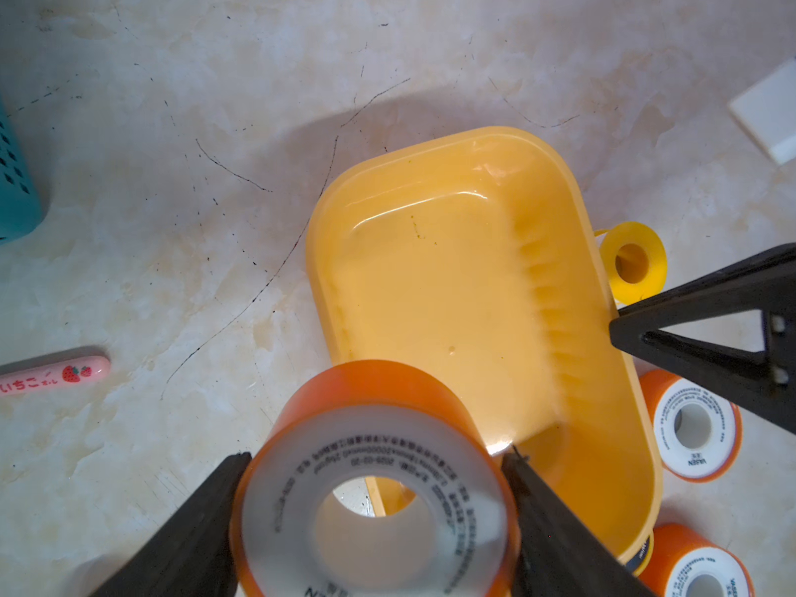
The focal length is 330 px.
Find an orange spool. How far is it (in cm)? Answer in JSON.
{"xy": [372, 419], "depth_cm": 7.0}
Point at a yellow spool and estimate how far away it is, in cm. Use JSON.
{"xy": [631, 245], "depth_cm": 24.1}
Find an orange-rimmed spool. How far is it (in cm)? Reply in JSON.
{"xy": [698, 424], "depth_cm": 24.5}
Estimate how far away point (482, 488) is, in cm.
7.3
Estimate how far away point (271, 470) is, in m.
0.07
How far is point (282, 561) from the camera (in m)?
0.08
